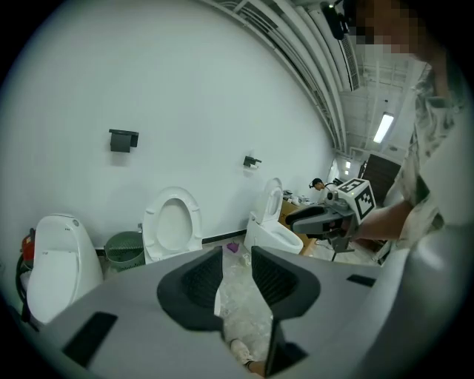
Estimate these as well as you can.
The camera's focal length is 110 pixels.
I'm trying to tell which is farther from the camera, the toilet seat @ [172, 219] or the lid @ [269, 206]. Answer in a sentence.
When the toilet seat @ [172, 219] and the lid @ [269, 206] are compared by camera distance, the farther is the lid.
What does the lid @ [269, 206] measure lengthwise (mm)? Answer in a sentence.
Measured along its longest side, the lid @ [269, 206] is about 527 mm.
how far away is the toilet bowl @ [265, 232] from the camera in this shot
Answer in mm. Answer in a sentence.
The toilet bowl @ [265, 232] lies at roughly 1194 mm from the camera.
Please determine how far apart the toilet seat @ [172, 219] and the toilet bowl @ [265, 232] are. Answer in mm. Answer in a sentence.
As the crow flies, the toilet seat @ [172, 219] to the toilet bowl @ [265, 232] is 962 mm.
